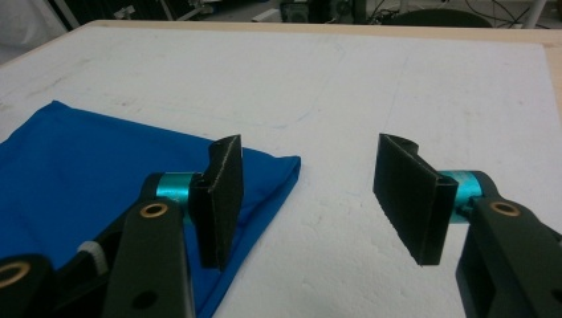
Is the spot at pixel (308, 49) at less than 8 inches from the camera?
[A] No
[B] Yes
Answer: A
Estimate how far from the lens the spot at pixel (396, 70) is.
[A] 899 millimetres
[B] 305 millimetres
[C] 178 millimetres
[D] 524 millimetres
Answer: B
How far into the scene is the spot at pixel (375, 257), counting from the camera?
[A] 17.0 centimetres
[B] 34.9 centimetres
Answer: A
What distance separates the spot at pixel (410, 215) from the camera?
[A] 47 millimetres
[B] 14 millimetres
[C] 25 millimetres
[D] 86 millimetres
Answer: D
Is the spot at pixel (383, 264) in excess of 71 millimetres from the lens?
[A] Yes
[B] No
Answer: A
